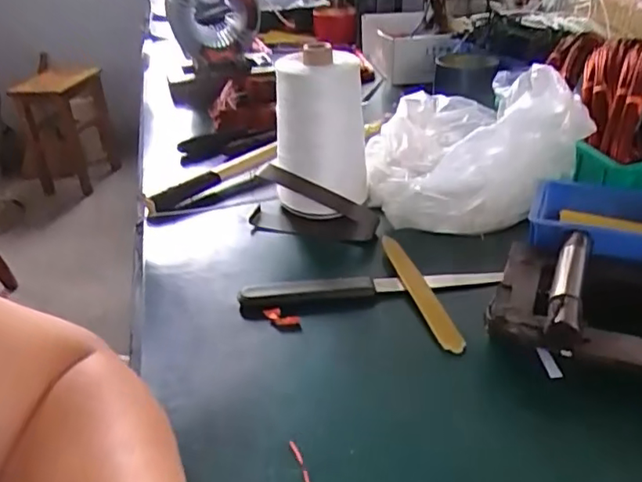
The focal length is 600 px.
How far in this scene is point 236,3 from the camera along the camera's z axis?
45.95 inches

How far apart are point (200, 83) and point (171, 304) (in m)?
0.660

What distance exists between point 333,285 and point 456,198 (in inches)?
5.98

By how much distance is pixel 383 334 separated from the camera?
493 mm

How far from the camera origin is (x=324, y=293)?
545 millimetres

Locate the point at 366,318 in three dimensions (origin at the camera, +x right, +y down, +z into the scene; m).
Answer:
(0.039, 0.067, 0.514)

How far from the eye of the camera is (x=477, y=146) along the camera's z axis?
57.0 centimetres

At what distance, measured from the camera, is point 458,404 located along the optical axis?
44.1 cm

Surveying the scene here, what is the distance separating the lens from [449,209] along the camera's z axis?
1.941 ft

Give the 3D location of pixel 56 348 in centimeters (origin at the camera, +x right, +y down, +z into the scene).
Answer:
(-14.3, 5.8, 32.2)

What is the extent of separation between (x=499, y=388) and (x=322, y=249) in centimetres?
25.0

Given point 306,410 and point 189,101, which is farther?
point 189,101

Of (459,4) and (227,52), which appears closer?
(227,52)

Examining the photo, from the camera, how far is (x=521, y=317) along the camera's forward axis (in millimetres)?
463

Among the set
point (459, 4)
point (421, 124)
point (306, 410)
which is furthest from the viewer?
point (459, 4)

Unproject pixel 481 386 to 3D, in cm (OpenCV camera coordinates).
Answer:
(12.2, 11.1, 45.4)

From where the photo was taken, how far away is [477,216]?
61.3 centimetres

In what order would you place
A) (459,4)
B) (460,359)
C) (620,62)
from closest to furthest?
(460,359)
(620,62)
(459,4)

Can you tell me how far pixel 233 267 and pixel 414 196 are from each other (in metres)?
0.194

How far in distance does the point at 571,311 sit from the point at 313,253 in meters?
0.273

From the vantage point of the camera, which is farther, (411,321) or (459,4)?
(459,4)

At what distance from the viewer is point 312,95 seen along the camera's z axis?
0.643 meters

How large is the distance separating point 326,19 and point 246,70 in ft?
1.186
